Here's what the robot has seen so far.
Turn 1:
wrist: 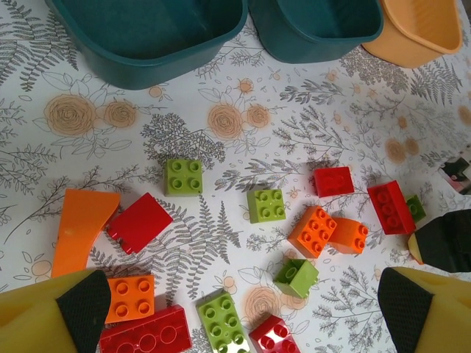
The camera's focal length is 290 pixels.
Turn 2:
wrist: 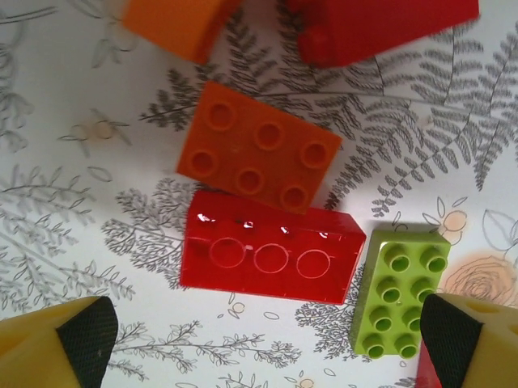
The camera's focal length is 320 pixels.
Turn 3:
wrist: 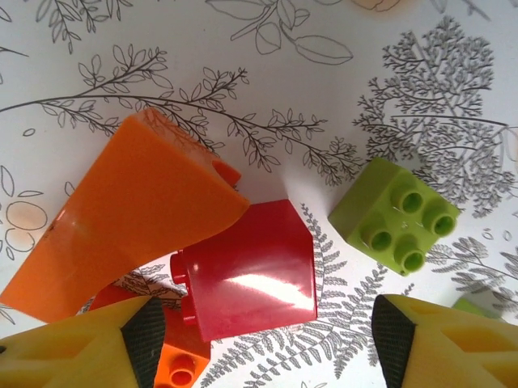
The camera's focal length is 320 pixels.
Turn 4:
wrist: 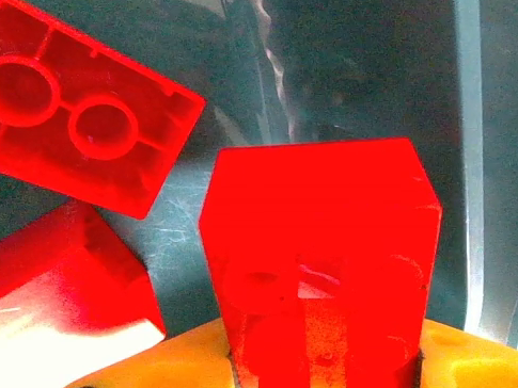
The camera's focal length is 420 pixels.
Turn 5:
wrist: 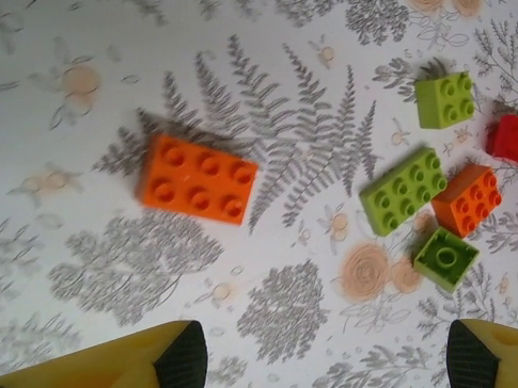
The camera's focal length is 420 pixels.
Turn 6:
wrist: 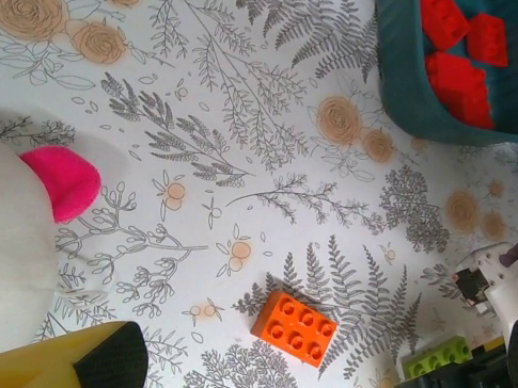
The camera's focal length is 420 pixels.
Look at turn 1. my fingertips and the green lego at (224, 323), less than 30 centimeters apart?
yes
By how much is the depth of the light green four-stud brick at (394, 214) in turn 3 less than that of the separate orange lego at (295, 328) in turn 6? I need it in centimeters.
16.4 centimeters
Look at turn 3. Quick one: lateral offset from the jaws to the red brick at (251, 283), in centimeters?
left by 0.5 centimeters
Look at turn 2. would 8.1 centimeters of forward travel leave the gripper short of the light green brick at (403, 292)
no
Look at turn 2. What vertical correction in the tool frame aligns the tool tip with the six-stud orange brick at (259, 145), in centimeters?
up by 4.2 centimeters
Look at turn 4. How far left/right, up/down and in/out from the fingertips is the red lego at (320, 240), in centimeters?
left by 0.1 centimeters, up by 4.1 centimeters, back by 2.2 centimeters
